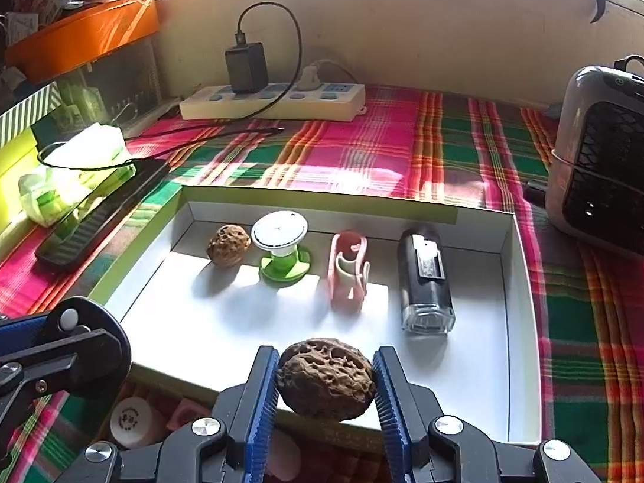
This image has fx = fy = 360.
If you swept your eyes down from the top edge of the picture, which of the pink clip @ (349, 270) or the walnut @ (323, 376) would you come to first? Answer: the pink clip
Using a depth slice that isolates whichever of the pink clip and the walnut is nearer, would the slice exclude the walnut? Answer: no
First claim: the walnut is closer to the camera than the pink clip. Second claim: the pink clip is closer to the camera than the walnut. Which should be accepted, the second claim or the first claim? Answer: the first claim
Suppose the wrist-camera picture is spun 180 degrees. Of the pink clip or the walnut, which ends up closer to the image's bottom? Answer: the pink clip
